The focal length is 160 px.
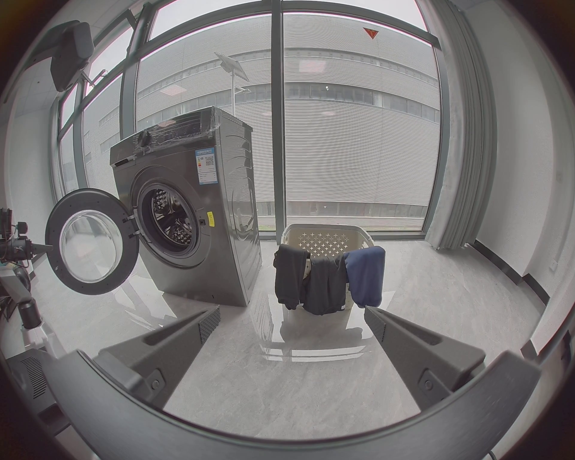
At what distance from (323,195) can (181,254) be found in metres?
1.089

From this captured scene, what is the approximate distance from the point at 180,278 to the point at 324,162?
122.7 cm

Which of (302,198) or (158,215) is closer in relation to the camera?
(158,215)

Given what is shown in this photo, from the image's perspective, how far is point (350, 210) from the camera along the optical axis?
1.310 meters

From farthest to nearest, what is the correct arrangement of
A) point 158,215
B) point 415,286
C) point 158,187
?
1. point 415,286
2. point 158,215
3. point 158,187

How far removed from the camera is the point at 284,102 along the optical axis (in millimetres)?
946

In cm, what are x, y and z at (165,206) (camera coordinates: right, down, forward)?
(-66.2, -12.7, 71.3)

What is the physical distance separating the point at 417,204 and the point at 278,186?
1355mm

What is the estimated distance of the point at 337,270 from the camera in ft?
1.779

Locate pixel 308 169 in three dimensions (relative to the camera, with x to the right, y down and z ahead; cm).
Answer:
(16.2, -47.8, 117.5)

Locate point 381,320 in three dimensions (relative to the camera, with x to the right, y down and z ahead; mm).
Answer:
(58, 56, 79)

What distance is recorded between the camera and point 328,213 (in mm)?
1331

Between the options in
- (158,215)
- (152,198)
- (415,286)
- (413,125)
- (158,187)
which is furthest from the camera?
(413,125)

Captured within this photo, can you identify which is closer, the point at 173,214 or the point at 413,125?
the point at 173,214

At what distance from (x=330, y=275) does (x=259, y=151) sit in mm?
994

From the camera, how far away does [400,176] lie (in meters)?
1.149

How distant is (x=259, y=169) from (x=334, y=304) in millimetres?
1043

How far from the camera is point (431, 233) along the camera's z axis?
112.5 centimetres

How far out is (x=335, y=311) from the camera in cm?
61.9

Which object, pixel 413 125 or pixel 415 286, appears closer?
pixel 415 286

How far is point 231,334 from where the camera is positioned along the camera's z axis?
590mm

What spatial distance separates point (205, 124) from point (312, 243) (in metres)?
0.695

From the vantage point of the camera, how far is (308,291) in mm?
562
